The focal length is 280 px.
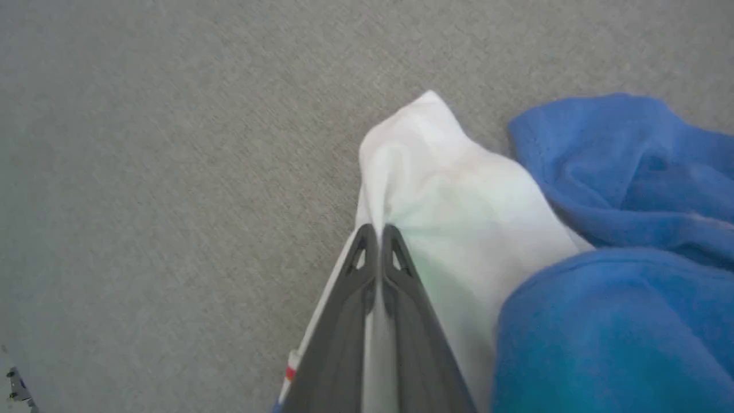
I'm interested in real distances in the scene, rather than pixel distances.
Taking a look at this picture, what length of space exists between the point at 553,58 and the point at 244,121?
140 mm

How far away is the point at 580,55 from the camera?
119 mm

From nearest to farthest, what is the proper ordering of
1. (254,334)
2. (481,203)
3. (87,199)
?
(481,203) → (254,334) → (87,199)

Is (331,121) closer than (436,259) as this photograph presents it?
No

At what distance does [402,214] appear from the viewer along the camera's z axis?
0.099 metres

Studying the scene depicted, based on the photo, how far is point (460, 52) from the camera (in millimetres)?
124

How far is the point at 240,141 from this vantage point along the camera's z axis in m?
0.129

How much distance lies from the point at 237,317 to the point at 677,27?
0.235 meters

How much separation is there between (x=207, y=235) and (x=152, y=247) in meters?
0.030

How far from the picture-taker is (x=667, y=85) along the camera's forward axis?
113 millimetres

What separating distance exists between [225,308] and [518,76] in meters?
0.160

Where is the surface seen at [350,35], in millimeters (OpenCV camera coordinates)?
(-8, -79, 131)

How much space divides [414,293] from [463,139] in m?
0.063

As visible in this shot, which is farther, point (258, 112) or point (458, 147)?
point (258, 112)

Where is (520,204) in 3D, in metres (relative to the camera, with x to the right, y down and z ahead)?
(0.050, 0.000, 0.092)

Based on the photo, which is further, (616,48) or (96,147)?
(96,147)

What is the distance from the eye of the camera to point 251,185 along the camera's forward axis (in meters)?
0.125

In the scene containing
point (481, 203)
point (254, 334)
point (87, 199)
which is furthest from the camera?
point (87, 199)

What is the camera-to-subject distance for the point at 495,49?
122mm

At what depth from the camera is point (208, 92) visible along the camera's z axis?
0.444 feet

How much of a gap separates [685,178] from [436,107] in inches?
3.37

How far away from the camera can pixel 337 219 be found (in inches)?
4.59

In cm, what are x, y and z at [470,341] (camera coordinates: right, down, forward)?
(3.4, 4.6, 9.3)
